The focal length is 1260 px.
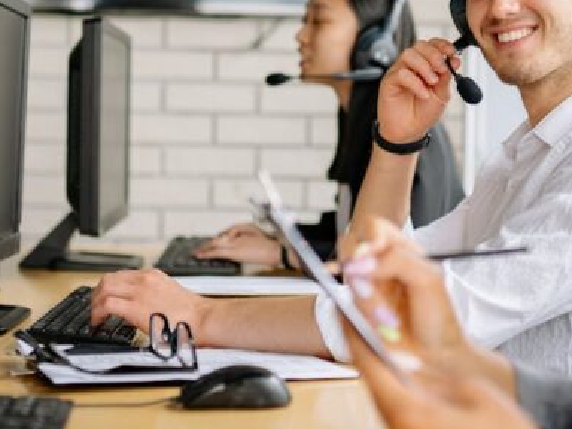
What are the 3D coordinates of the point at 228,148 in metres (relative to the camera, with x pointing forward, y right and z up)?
(3.87, -0.17, 0.20)

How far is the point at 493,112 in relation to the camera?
388cm

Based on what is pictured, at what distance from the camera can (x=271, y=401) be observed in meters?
1.30

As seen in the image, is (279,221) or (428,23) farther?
(428,23)

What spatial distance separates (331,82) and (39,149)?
1267mm

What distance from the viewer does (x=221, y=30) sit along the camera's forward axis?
386cm

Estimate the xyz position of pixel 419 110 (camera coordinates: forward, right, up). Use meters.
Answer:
(2.07, 0.22, 0.17)

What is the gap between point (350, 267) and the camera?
3.51 feet

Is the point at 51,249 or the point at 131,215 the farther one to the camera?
the point at 131,215

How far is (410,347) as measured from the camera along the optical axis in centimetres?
116

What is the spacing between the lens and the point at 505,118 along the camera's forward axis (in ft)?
12.8

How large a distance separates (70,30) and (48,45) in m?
0.08

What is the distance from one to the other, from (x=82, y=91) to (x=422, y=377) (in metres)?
1.67

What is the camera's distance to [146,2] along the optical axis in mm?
3845

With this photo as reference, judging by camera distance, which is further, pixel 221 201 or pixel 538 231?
pixel 221 201

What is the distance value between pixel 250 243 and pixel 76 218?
363 millimetres

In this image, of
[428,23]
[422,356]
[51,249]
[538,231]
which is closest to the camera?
[422,356]

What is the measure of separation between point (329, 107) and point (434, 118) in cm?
179

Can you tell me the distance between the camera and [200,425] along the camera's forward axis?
124cm

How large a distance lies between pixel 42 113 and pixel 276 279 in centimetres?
171

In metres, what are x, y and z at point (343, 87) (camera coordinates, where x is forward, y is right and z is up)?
(3.03, 0.14, 0.31)

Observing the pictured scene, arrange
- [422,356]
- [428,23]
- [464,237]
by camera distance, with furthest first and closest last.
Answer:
1. [428,23]
2. [464,237]
3. [422,356]

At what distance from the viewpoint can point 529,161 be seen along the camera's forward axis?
188cm
